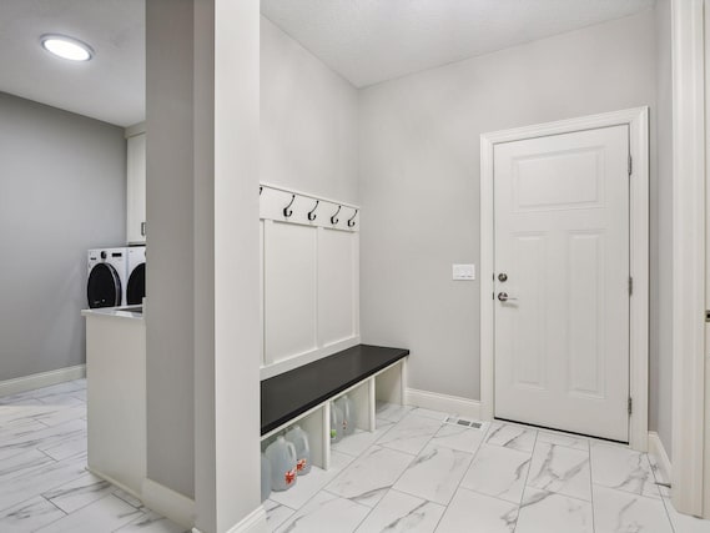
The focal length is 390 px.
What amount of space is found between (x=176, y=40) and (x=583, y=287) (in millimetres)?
2620

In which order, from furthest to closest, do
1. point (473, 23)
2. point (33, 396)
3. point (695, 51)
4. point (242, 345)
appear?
point (33, 396) > point (473, 23) > point (695, 51) > point (242, 345)

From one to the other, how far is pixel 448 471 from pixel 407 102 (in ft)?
8.45

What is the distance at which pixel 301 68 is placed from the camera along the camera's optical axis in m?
2.69

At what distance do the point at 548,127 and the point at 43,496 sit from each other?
3.51 metres

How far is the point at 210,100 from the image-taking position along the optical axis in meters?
1.38

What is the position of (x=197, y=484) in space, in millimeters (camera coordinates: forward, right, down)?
(1431, -584, 810)

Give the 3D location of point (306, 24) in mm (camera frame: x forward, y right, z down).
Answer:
(2454, -308, -1523)

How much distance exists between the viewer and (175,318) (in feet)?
5.22

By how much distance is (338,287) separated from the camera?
3.07m

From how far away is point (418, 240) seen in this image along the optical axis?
3.07 m

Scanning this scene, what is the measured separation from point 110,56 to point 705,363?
398cm

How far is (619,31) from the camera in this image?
8.05 ft

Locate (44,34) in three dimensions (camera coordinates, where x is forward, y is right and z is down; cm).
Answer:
(250, -205, -153)

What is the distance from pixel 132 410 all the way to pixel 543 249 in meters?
2.56

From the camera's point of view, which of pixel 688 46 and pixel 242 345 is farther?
pixel 688 46

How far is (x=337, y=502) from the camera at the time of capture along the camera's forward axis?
1.82m

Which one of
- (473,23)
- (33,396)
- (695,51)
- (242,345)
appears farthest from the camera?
(33,396)

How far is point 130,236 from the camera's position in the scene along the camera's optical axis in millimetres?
4234

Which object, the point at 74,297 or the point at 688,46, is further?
the point at 74,297

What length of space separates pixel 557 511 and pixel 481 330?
1221 millimetres

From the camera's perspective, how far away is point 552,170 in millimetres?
2623
